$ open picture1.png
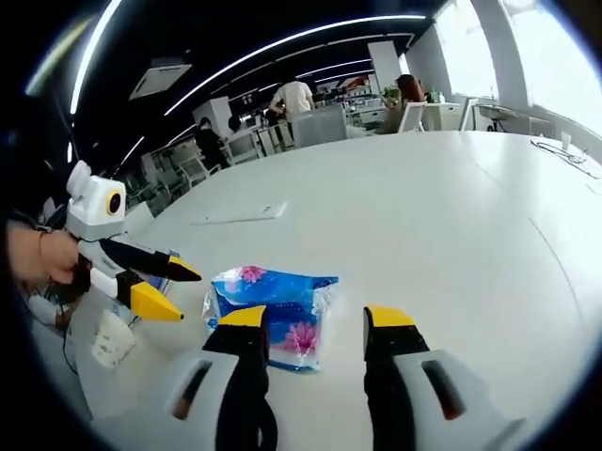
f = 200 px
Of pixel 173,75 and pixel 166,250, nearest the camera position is pixel 166,250.
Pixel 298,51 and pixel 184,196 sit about 526.3 cm from each other.
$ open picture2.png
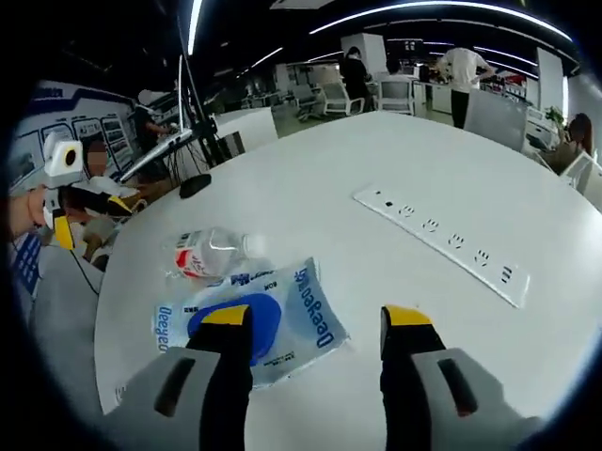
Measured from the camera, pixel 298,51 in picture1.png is 385.5 cm away.
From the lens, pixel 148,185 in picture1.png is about 399.9 cm away.
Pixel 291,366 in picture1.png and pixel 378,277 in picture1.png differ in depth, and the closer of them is pixel 291,366 in picture1.png.
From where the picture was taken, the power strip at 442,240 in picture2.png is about 21.0 cm away.
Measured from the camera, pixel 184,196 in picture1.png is 87.3 cm away.
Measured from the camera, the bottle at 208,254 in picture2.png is 20.3 cm away.
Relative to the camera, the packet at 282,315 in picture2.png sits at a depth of 17.1 cm.
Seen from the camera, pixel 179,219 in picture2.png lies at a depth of 37.1 cm.
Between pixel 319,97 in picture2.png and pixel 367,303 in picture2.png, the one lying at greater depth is pixel 319,97 in picture2.png.
